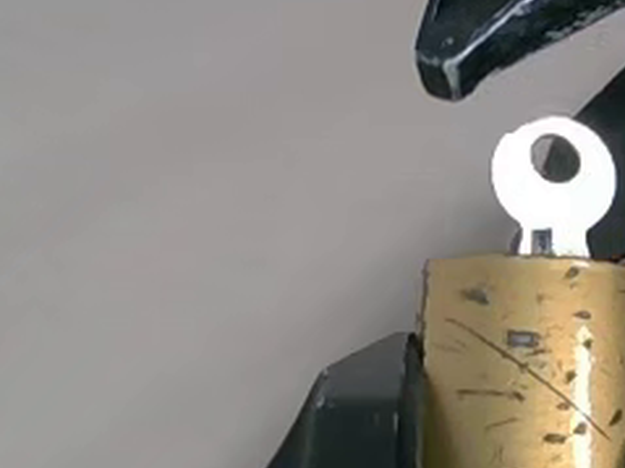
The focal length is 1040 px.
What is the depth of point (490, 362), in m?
0.097
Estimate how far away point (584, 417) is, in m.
0.094
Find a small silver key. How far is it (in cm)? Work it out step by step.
Location: (550, 181)
Edge pixels: (492, 185), (615, 185)
Size in the image = 615 - 492 = 123 px
Real size ≈ 1.3 cm
Depth = focal length · real size / size in the image = 1040 · 1.3 / 123 = 11.0 cm
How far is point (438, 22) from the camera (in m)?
0.104
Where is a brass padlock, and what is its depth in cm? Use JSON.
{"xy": [540, 380], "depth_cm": 9.6}
